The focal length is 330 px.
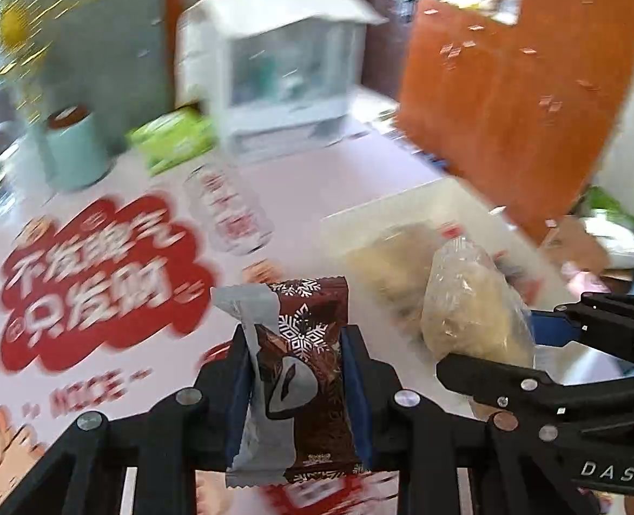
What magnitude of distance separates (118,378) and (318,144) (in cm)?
50.1

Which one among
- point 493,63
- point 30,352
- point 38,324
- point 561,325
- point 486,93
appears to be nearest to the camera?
point 561,325

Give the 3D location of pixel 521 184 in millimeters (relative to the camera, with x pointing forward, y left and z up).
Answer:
(1501, -1091, 376)

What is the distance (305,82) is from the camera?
0.48 metres

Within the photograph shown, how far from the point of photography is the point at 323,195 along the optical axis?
50.0cm

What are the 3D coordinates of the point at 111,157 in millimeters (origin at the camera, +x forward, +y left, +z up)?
(525, 388, 191)

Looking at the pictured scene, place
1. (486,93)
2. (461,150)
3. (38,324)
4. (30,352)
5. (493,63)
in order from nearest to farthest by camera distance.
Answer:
(30,352), (38,324), (493,63), (486,93), (461,150)

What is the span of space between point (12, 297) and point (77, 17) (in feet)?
1.52

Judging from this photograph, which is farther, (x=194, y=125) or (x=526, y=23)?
(x=526, y=23)

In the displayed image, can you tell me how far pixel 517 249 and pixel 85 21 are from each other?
74.6 centimetres

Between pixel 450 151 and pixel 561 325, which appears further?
pixel 450 151

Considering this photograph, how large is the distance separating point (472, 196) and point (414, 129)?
1.82 m

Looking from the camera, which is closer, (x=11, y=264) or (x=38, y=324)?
(x=38, y=324)

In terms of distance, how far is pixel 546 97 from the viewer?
3.855 ft

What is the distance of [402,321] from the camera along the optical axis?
0.32 m

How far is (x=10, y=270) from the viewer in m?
0.33

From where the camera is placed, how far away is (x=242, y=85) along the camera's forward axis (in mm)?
430

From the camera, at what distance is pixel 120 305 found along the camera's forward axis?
1.085ft

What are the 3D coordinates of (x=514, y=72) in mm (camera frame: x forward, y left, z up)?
(1260, -1010, 910)

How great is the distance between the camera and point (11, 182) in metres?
0.38

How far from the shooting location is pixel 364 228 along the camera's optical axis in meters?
0.38

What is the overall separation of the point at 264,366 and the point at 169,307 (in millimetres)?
273

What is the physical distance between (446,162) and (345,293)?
6.686 feet
